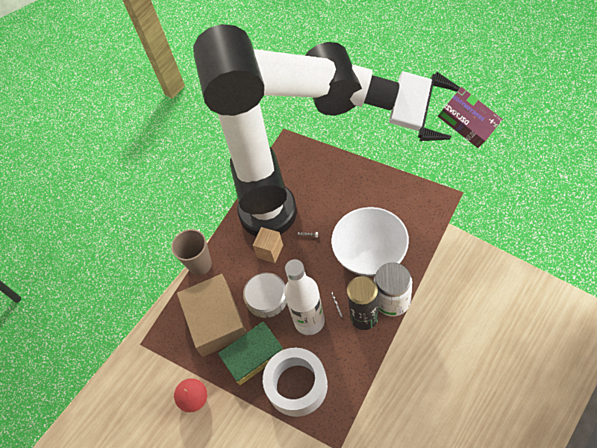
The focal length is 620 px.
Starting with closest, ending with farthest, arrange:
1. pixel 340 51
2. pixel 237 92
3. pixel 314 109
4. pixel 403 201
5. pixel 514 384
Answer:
1. pixel 237 92
2. pixel 514 384
3. pixel 340 51
4. pixel 403 201
5. pixel 314 109

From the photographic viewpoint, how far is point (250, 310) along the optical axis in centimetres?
121.0

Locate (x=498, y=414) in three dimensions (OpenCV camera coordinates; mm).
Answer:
(347, 330, 1074)

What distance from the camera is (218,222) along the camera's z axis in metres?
2.371

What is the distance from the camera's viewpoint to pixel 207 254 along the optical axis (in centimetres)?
123.6

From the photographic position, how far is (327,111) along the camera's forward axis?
1196 mm

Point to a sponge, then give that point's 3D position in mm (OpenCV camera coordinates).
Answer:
[250, 352], at (-90, 240, 1154)

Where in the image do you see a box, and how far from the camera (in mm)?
(211, 315), 1177 mm

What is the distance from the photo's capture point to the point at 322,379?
1093mm

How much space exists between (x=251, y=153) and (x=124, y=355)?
0.474m

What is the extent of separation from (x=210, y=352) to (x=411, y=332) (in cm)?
38.5

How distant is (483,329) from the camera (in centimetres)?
115.3

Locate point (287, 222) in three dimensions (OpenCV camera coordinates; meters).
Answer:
(-0.022, -0.002, 1.289)

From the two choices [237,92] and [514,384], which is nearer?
[237,92]

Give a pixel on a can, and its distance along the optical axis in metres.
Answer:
(265, 295), 1.203 metres

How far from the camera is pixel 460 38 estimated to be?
8.857ft

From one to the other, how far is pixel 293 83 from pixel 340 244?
1.176 feet

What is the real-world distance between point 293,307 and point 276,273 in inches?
7.58

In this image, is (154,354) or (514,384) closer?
(514,384)

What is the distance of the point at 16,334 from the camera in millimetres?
2234
